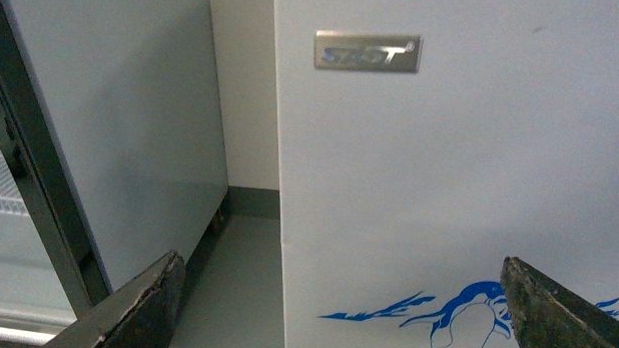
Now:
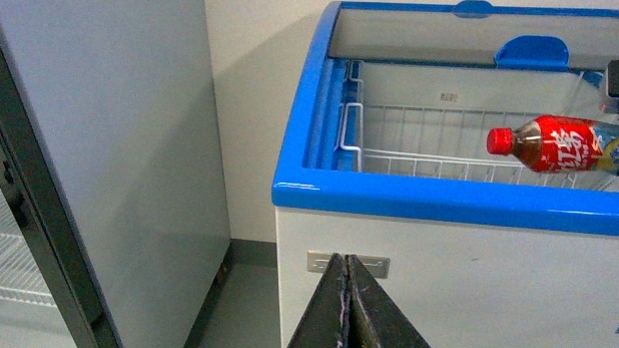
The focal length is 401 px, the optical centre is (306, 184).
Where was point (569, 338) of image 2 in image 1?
hidden
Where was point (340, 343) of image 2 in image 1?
on the gripper
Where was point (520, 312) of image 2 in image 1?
hidden
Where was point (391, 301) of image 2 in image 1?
on the gripper
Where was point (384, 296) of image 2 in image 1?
on the gripper
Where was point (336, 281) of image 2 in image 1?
on the gripper
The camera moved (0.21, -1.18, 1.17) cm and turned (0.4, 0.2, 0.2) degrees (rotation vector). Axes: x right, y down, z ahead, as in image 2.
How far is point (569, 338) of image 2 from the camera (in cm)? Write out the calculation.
In image 1: hidden, so can't triangulate
Depth ≈ 37.4 cm
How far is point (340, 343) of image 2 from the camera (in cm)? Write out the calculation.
In image 1: it moves with the camera, so can't triangulate
Depth ≈ 7.0 cm
